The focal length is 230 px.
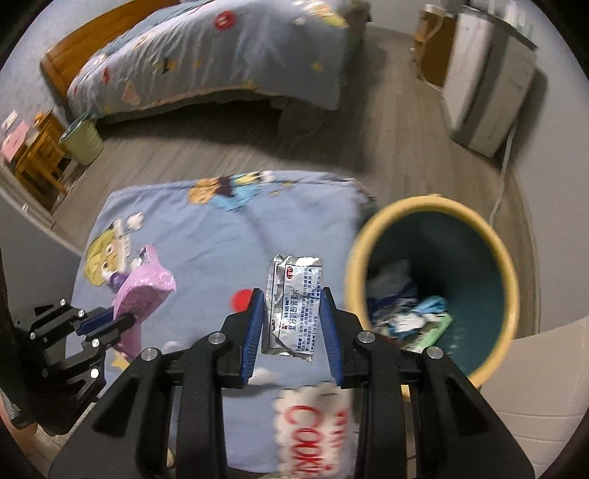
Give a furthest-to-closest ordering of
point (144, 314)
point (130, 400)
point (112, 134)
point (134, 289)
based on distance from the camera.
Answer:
1. point (112, 134)
2. point (144, 314)
3. point (134, 289)
4. point (130, 400)

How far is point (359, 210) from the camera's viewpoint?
33.1 centimetres

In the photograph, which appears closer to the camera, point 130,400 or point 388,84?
point 130,400

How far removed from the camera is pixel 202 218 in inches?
12.95

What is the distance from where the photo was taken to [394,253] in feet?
1.211

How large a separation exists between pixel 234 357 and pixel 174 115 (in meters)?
1.255

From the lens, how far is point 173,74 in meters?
0.587

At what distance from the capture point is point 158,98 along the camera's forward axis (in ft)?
2.309

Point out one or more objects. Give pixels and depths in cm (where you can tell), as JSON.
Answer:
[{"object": "white appliance", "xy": [489, 80]}, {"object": "bed", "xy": [221, 59], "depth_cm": 50.5}, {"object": "silver medicine sachet", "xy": [293, 305], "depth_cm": 12.6}]

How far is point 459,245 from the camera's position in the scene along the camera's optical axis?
0.285m

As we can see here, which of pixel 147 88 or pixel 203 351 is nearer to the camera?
pixel 203 351

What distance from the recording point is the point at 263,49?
0.438 m

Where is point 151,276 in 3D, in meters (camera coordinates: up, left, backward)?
(-0.032, 0.129, -0.178)

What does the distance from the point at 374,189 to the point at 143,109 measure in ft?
3.629

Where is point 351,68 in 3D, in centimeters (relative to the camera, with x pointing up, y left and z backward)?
(101.5, -35.0, -101.5)

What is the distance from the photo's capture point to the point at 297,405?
0.660 feet

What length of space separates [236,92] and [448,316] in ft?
2.774

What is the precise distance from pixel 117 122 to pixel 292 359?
177.1 centimetres
